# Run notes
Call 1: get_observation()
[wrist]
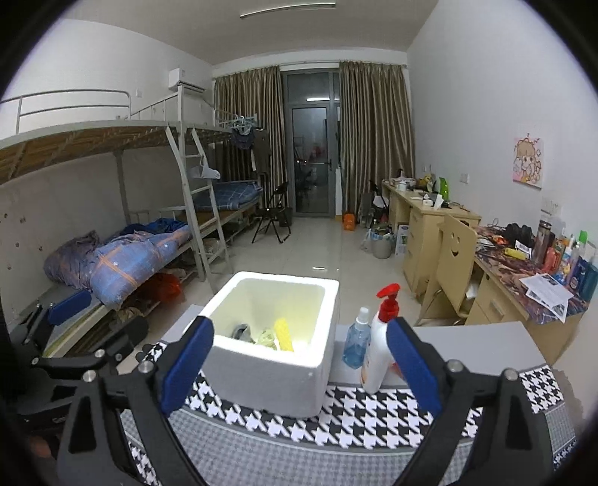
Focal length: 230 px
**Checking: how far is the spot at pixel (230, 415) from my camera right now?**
0.29 meters

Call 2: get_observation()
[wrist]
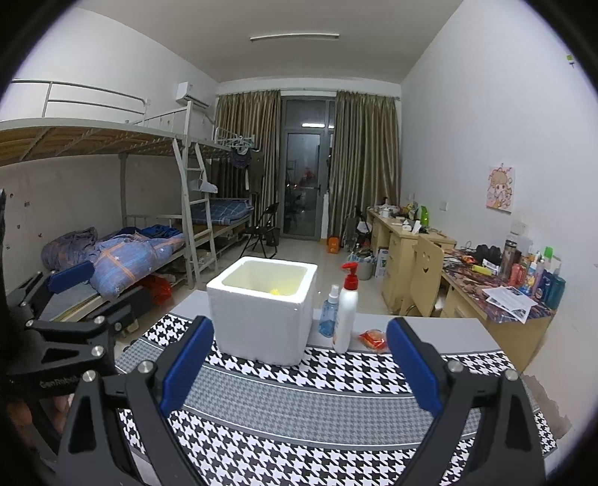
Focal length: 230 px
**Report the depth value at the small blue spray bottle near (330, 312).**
0.50 meters

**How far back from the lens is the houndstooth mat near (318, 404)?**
0.33 meters

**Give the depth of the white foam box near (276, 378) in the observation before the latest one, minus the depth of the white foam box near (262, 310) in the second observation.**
-0.14 meters

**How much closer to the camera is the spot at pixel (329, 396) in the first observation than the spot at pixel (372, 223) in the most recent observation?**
2.96 meters

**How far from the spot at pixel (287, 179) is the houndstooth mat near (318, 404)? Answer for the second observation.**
3.98 meters

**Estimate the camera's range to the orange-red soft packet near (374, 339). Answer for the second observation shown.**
0.48 meters

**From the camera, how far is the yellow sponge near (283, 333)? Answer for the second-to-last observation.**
0.33 meters

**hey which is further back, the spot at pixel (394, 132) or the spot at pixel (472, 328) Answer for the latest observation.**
the spot at pixel (394, 132)

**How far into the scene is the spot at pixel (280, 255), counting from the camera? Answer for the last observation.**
3.35 meters

